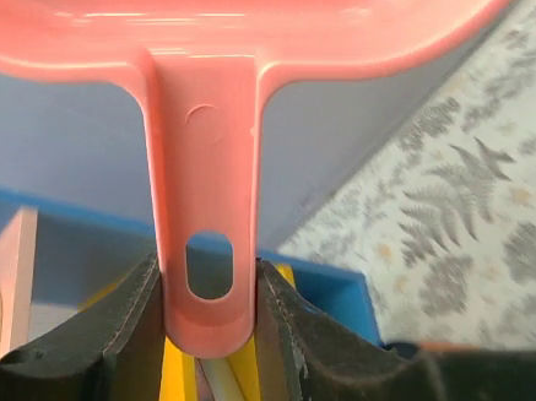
From the image, the width of the handle near 201,112 is estimated at one inch.
The picture puts the handle near 201,112 at a depth of four inches.
